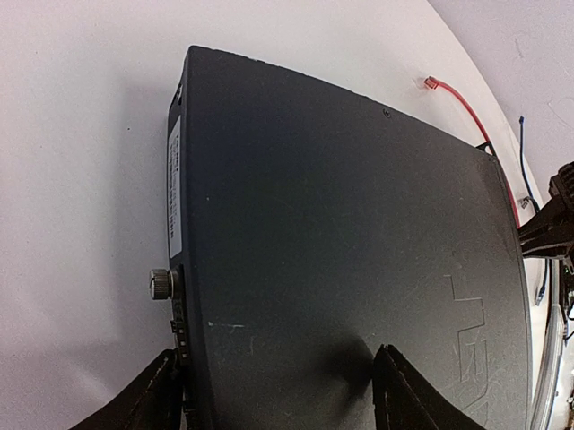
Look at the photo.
**Work out how the tool tip must move in its own frame to touch the white label. [centimeters]**
Left 3.3 cm, then up 4.9 cm, then forward 2.5 cm

